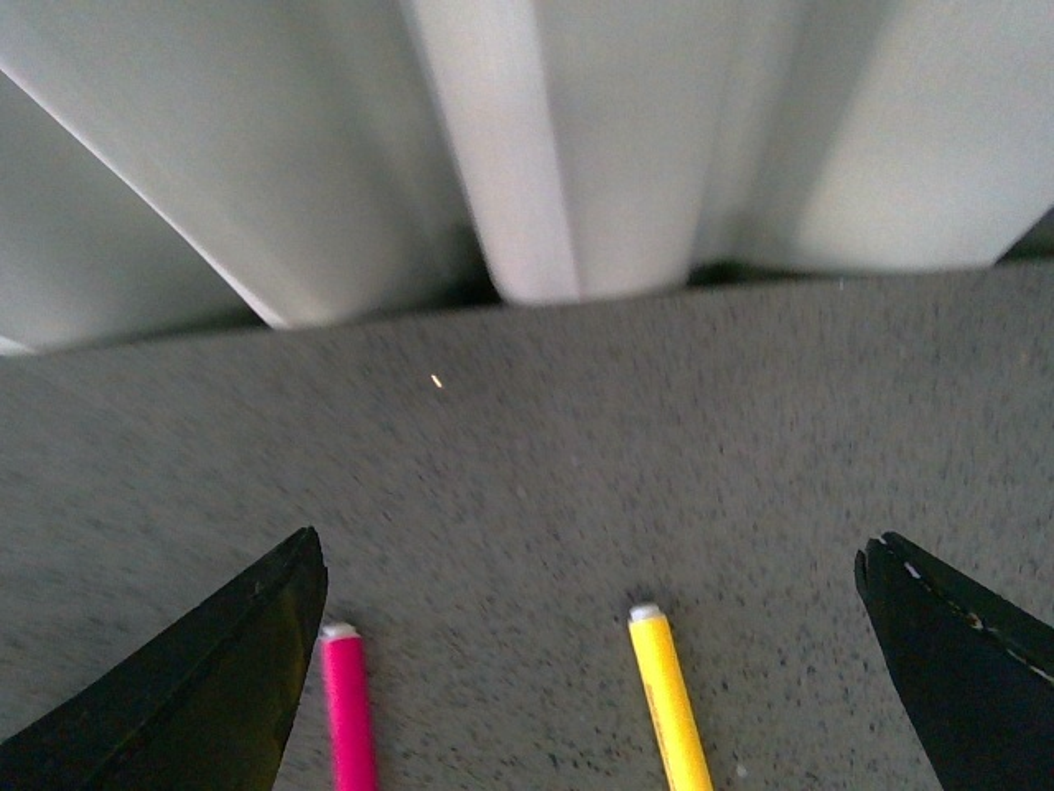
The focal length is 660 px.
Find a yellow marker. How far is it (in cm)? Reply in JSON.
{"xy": [666, 702], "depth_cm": 25.0}
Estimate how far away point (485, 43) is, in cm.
17.9
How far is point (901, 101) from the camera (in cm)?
22.6
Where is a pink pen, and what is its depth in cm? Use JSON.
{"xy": [349, 709], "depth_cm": 26.7}
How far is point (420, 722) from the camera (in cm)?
27.0
